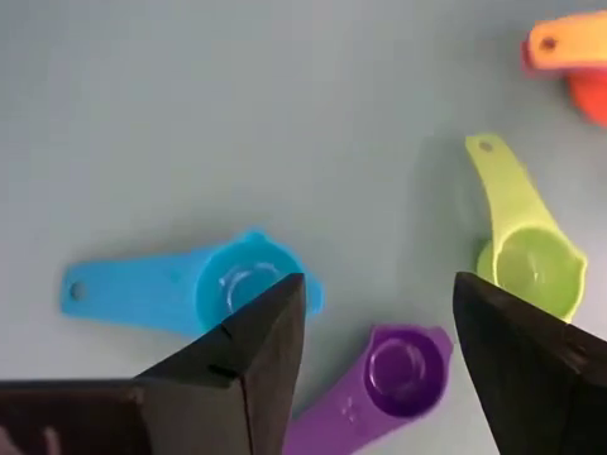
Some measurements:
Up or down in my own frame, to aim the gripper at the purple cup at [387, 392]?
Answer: Down.
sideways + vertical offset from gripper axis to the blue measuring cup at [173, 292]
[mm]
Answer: Left: 101 millimeters, then down: 47 millimeters.
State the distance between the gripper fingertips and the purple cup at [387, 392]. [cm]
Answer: 16 centimeters.
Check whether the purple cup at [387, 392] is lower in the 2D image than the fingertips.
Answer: Yes.
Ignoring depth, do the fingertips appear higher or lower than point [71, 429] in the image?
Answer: Higher.
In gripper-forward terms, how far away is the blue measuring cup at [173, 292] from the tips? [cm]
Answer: 9 centimeters.
